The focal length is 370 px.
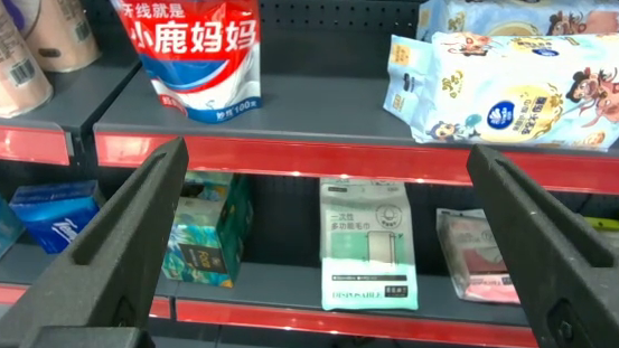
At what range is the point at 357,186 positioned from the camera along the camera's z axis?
719mm

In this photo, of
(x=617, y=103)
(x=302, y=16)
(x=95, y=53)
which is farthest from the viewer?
(x=302, y=16)

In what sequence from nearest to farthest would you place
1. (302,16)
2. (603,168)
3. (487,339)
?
1. (603,168)
2. (302,16)
3. (487,339)

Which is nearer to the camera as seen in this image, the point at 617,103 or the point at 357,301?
the point at 617,103

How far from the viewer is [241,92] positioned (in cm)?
40.1

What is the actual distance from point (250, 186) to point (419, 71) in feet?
1.456

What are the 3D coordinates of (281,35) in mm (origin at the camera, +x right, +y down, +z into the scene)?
(-44, -218, 583)

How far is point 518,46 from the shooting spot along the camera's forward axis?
0.343 metres

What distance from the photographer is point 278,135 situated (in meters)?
0.391

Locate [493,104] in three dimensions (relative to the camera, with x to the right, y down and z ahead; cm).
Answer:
(17.0, -6.4, 34.7)

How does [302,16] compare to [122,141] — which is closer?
[122,141]

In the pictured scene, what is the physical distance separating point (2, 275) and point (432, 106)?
2.566 ft

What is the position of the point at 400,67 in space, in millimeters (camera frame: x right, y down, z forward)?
(93, -109, 382)

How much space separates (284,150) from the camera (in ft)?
1.279

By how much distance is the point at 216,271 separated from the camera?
0.625 m

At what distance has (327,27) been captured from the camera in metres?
0.586

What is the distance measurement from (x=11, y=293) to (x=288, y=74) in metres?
0.638

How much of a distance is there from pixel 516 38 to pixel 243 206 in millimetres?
500

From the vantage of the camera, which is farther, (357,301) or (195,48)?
(357,301)

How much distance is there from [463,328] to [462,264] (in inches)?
4.26

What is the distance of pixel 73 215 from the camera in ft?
2.099

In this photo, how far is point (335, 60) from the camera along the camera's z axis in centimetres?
52.1

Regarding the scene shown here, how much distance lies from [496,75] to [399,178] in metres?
0.133
